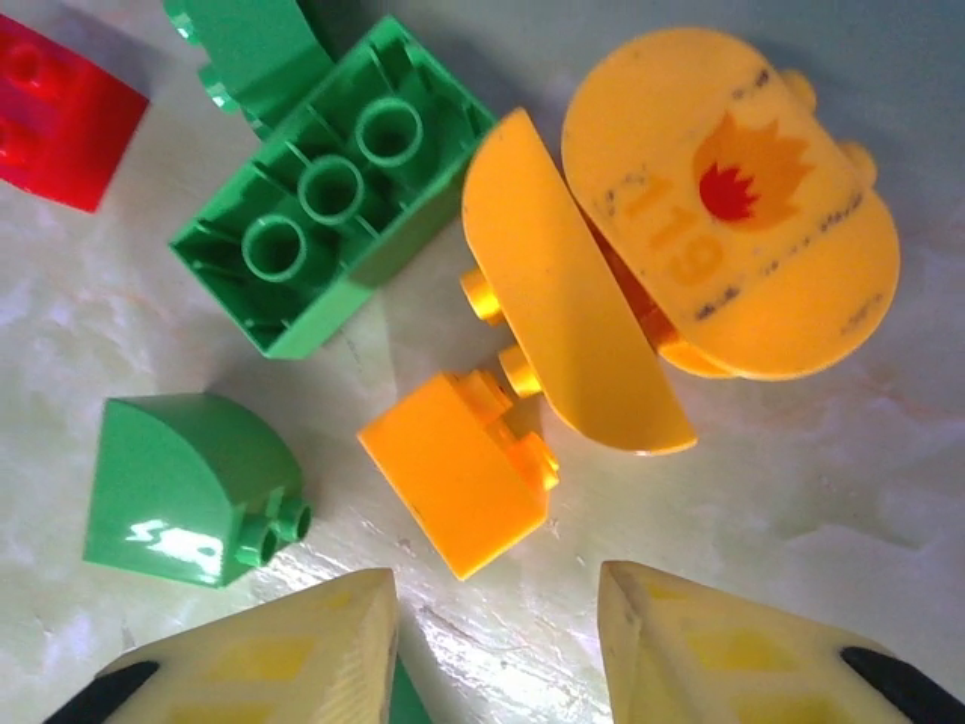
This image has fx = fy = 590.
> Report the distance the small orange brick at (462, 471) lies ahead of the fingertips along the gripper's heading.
2.2 centimetres.
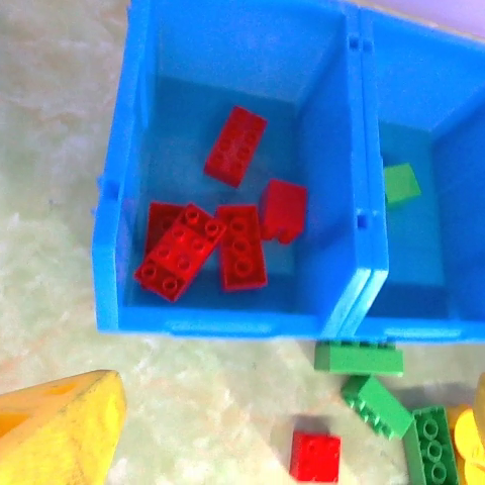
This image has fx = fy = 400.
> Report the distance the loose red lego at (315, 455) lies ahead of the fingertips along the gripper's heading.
10.4 centimetres.
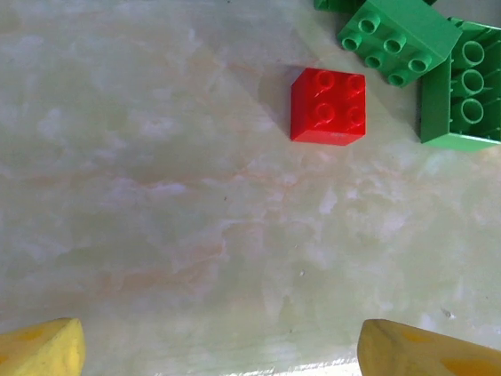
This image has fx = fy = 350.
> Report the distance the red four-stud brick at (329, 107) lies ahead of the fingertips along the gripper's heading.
9.7 centimetres.
